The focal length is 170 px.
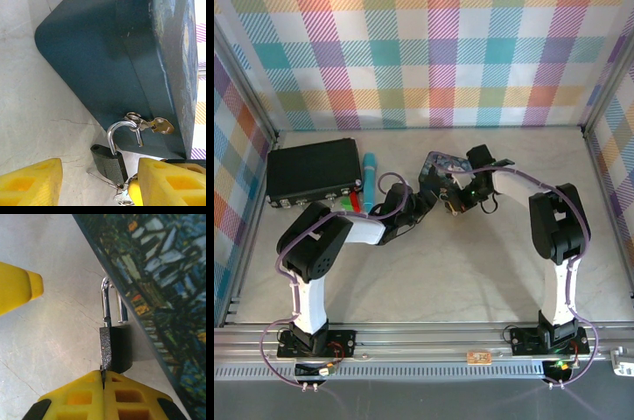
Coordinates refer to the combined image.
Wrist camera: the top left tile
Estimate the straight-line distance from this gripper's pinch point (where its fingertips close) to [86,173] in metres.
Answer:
0.066

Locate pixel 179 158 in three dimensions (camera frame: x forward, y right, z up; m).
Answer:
(0.157, 0.071, -0.051)

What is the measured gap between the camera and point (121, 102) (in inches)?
4.65

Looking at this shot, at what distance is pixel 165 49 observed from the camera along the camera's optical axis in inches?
3.10

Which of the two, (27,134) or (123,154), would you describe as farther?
(123,154)

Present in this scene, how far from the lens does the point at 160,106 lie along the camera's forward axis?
10.5 cm

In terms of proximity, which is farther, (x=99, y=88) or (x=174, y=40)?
(x=99, y=88)

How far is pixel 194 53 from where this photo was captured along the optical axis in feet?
0.569

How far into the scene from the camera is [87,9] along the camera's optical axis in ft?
0.258

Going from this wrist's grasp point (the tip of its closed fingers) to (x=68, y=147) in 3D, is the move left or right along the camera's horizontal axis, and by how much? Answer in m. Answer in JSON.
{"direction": "left", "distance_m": 0.025}

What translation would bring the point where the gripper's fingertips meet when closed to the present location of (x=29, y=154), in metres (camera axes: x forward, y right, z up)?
(0.010, -0.044, 0.003)

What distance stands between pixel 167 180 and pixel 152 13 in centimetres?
6.6

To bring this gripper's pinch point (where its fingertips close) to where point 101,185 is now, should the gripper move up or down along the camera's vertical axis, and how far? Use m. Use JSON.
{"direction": "down", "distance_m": 0.049}

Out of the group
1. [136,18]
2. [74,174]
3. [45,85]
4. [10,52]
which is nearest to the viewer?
[136,18]

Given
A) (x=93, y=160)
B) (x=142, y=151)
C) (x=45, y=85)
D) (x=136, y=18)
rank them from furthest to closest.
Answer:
(x=142, y=151), (x=93, y=160), (x=45, y=85), (x=136, y=18)

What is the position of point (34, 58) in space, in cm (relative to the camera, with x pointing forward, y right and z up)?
(10.4, -4.3, 2.7)

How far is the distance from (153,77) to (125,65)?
1.6cm

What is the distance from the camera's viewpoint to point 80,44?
8.8cm

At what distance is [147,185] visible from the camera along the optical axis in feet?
0.255

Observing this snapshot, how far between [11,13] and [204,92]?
2.360 feet

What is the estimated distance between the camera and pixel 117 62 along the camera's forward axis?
8.9 centimetres

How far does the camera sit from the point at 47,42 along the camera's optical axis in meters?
0.097

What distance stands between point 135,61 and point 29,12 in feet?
0.234

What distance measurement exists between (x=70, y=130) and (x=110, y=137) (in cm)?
3.2

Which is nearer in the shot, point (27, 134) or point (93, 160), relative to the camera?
point (27, 134)

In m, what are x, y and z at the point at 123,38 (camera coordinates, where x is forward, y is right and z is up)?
(0.074, 0.009, 0.029)
